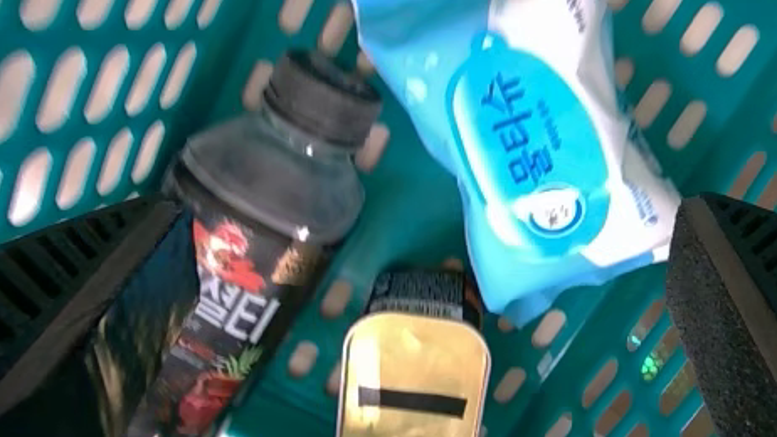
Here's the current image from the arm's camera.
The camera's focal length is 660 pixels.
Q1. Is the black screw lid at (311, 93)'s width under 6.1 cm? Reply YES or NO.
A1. YES

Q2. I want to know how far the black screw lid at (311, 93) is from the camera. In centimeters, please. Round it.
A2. Close to 22 cm.

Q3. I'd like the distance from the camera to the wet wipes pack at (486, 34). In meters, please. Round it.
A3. The camera is 0.21 m from the wet wipes pack at (486, 34).

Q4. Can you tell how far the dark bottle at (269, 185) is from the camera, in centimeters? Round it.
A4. Approximately 22 cm.

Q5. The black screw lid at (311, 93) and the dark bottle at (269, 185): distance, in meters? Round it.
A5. Approximately 0.03 m.

